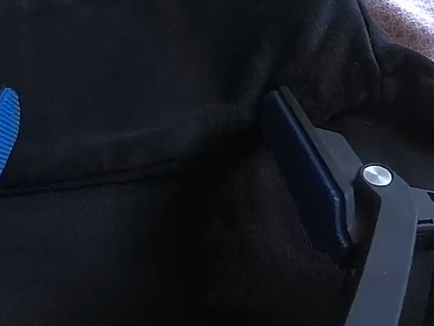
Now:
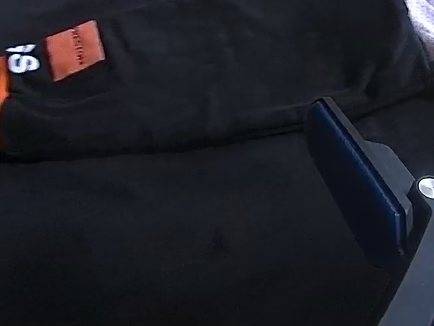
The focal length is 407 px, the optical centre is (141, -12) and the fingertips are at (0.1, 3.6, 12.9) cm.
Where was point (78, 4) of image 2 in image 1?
out of view
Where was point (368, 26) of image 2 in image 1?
out of view
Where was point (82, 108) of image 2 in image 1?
out of view
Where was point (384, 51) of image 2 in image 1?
[294, 24]
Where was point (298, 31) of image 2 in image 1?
out of view
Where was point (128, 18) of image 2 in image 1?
out of view
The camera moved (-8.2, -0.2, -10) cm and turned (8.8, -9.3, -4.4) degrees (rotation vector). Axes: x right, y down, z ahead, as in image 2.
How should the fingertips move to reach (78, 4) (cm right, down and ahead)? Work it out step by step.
Match in image 1: out of view, so can't triangulate
Depth ~ 34.9 cm
Right of the camera = (x - centre x) * depth / focal length = (78 - 141) * 34.9 / 407 = -5.4 cm
Down from the camera = (y - centre y) * depth / focal length = (4 - (-12)) * 34.9 / 407 = 1.4 cm
From the fingertips = (right, down, depth) - fingertips = (-5.4, 1.4, 34.9) - (0.1, 3.6, 12.9) = (-5.5, -2.2, 22.0) cm
Between the fingers? no
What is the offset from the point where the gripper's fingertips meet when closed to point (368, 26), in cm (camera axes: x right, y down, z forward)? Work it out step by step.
Match in image 1: out of view, so can't triangulate
Depth ~ 24.2 cm
Right of the camera ~ 15.3 cm
Down from the camera ~ 2.5 cm
From the fingertips = (right, down, depth) - fingertips = (15.3, 2.5, 24.2) - (0.1, 3.6, 12.9) = (15.2, -1.1, 11.3) cm
Between the fingers? no
